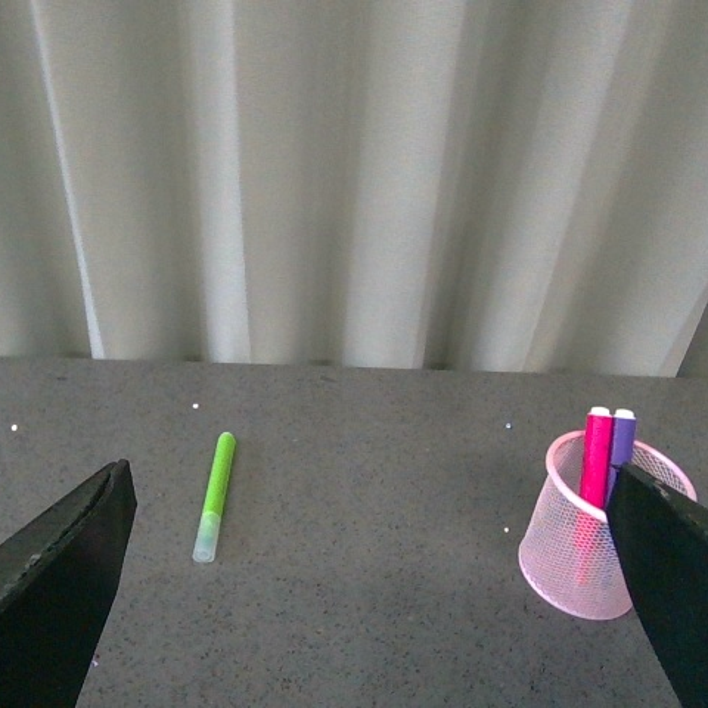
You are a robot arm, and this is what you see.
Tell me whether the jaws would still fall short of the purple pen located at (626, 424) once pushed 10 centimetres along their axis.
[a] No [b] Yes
b
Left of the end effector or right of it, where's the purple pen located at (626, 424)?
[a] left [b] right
b
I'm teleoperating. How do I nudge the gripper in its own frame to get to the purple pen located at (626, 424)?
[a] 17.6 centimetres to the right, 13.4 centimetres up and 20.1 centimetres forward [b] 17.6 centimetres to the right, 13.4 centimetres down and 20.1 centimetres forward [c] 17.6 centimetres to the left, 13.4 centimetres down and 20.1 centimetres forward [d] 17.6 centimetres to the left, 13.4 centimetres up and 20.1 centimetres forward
b
